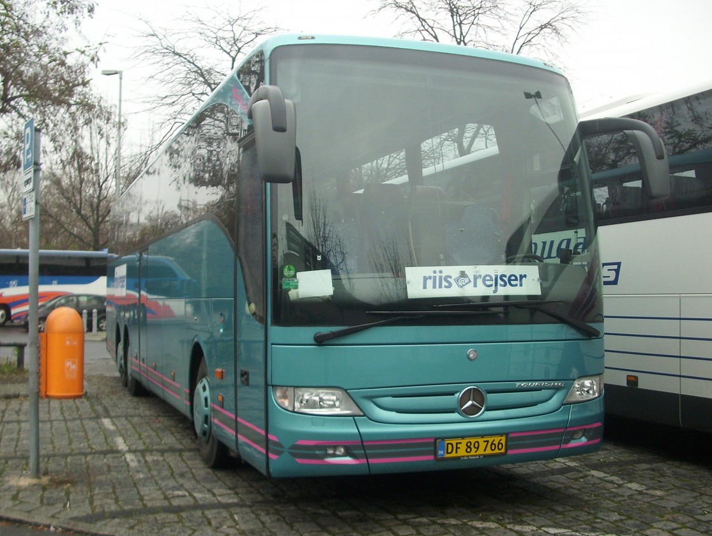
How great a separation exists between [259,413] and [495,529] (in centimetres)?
183

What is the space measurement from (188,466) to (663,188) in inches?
191

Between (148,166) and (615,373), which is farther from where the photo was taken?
(148,166)

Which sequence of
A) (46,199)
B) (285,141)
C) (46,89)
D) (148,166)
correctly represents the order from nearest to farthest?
(285,141) < (148,166) < (46,89) < (46,199)

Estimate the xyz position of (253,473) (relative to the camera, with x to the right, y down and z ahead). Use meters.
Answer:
(-0.93, 1.86, 6.99)

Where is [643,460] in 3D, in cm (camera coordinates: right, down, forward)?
(290, 194, 774)

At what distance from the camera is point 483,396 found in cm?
542

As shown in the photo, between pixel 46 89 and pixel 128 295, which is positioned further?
pixel 46 89

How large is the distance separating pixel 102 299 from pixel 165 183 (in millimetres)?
26660

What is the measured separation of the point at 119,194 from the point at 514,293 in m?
28.7

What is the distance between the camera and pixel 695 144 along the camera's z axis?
7.51 meters

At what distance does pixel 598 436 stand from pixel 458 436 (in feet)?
4.35

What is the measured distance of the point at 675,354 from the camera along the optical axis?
748 centimetres

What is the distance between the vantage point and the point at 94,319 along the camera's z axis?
104ft

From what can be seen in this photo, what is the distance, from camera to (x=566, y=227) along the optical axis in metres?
5.87

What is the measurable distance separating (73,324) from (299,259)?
18.1ft

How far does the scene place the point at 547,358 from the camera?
223 inches

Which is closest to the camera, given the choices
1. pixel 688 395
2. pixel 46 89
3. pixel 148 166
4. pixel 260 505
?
pixel 260 505

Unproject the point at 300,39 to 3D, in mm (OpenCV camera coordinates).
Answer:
(-394, -1618, 5462)

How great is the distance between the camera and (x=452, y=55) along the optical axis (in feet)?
19.2

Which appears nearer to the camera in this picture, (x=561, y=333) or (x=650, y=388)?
(x=561, y=333)

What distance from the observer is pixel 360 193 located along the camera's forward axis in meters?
5.31

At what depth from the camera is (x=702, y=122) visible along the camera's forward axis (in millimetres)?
7448
